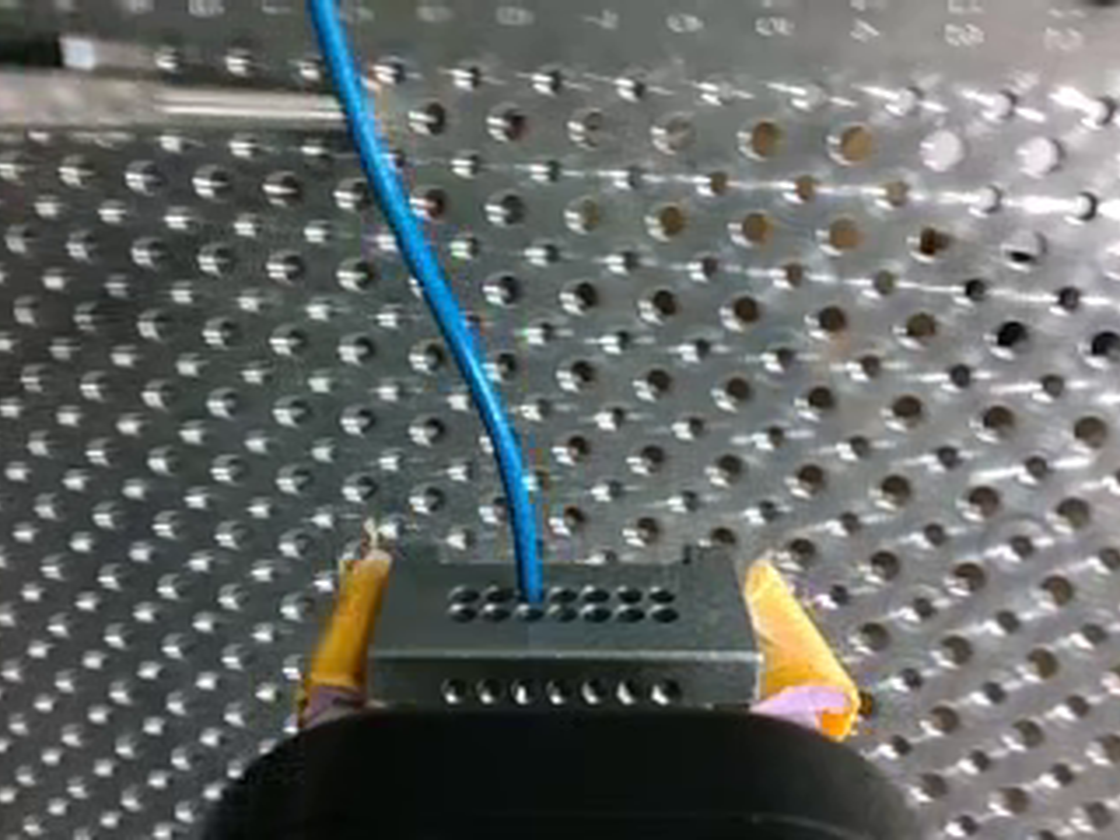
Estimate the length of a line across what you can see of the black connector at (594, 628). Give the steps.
Physical size ≈ 3.9 cm
Edges: (376, 628), (750, 628)
Size in pixels = 750 − 376 = 374 px
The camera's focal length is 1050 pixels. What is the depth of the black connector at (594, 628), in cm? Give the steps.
Depth = focal length × physical size / size in pixels = 1050 × 3.9 / 374 = 10.9 cm
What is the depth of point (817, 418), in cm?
25.8
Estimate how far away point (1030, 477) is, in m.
0.25
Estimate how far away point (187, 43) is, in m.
0.27
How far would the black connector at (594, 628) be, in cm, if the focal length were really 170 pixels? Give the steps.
Depth = focal length × physical size / size in pixels = 170 × 3.9 / 374 = 1.8 cm
